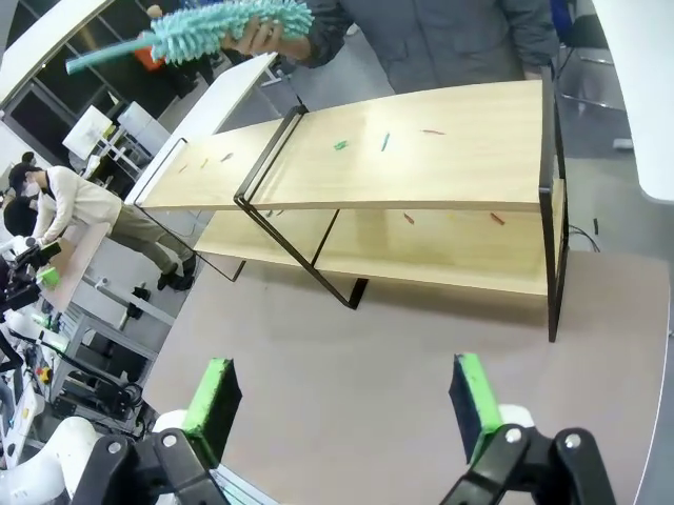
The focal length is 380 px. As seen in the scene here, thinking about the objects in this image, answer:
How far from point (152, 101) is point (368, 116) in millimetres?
6634

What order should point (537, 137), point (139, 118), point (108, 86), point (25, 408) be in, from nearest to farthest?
1. point (537, 137)
2. point (25, 408)
3. point (139, 118)
4. point (108, 86)

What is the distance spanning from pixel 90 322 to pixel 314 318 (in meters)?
1.762

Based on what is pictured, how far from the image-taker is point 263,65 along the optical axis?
6.433 feet

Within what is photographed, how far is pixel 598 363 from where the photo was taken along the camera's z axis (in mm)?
472

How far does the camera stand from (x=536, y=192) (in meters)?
0.310

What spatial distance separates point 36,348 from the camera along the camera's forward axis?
1980 mm

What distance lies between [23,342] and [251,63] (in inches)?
104.78

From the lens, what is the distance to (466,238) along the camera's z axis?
0.534 metres

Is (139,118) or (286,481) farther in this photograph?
(139,118)

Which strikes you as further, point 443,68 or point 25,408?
point 25,408

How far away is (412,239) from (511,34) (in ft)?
1.797

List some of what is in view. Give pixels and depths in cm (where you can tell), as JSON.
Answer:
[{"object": "shelves", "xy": [421, 147], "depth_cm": 41.6}, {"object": "fluffy teal duster", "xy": [228, 23]}]

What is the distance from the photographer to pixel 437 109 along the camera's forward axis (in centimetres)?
43.9

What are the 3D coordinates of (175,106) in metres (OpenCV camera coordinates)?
(-2.771, -2.601, 5.735)

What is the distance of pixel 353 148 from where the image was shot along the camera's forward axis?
480mm

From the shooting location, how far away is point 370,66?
323.7 centimetres

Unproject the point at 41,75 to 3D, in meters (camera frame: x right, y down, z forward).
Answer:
(-4.745, -2.950, 4.236)
